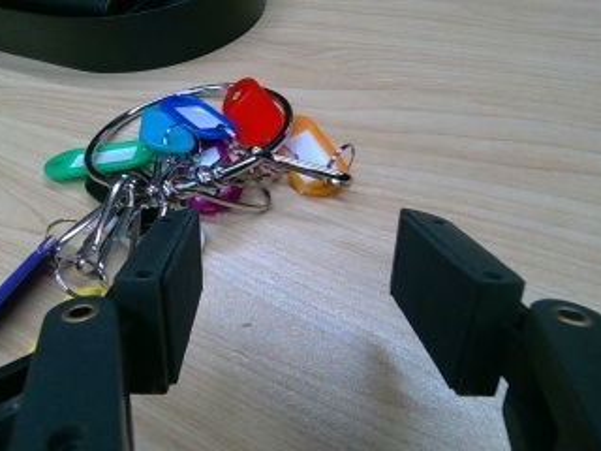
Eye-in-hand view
greater camera distance (point x=564, y=173, point x=96, y=29) - Point x=96, y=29.
point x=92, y=166 or point x=361, y=21 farther away - Point x=361, y=21.
point x=487, y=243 range from camera - 143 millimetres.
depth at point x=477, y=382 - 78 millimetres.
point x=560, y=188 range from camera - 158 millimetres.
dist point x=92, y=166 to point x=96, y=29 - 88 millimetres.
point-to-point distance point x=564, y=173–point x=361, y=21 - 144 millimetres.
